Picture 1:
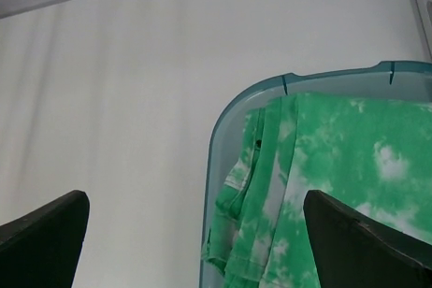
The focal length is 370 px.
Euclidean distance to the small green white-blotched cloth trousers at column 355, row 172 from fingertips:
204 mm
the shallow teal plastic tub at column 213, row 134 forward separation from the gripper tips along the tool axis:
169 mm
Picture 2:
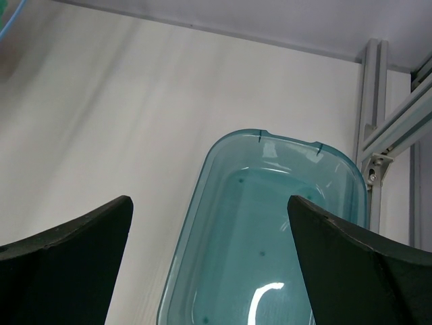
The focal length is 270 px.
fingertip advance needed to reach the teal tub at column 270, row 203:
171 mm
